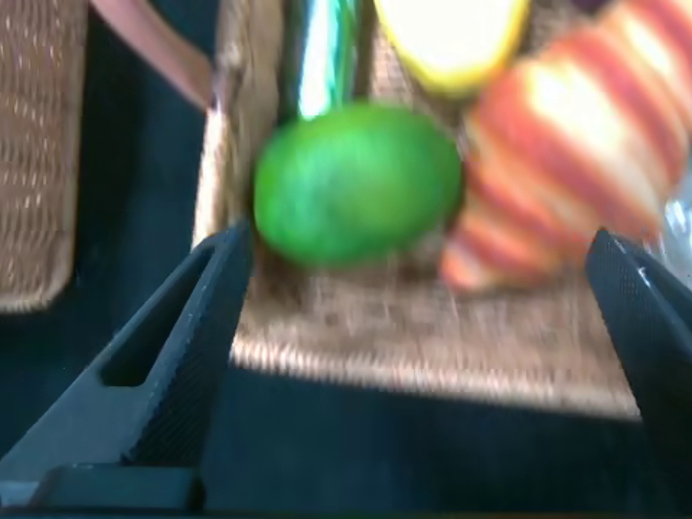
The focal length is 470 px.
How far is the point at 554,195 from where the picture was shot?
0.154m

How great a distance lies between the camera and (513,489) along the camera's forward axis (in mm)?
226

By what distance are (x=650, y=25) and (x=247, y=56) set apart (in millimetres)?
136

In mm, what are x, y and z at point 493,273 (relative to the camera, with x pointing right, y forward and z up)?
(59, 184, -5)

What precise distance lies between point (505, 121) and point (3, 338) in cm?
25.6

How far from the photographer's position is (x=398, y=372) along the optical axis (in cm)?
16.1

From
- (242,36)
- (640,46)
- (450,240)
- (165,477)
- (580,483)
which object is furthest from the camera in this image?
(580,483)

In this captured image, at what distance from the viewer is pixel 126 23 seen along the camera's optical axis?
0.427ft

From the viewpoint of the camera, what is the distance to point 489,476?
226 millimetres

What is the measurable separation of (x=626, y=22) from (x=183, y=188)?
19.9 centimetres

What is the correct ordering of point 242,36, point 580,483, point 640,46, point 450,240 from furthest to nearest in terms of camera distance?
point 580,483
point 450,240
point 242,36
point 640,46

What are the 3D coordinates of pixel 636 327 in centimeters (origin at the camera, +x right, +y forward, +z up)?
(6.5, 10.0, -1.5)

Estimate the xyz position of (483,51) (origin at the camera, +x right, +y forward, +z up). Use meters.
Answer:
(0.053, 0.175, 0.080)

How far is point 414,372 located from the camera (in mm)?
161

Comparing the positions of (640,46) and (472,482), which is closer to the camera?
(640,46)

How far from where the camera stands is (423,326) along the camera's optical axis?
8.78 inches

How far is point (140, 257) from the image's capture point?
238 millimetres

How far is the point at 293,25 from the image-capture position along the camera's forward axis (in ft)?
0.678

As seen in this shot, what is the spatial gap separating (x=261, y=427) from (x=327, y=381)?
40 mm

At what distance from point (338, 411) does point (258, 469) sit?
0.049 m

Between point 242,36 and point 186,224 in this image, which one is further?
point 186,224

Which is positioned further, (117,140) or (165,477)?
(117,140)

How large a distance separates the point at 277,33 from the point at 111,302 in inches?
5.89
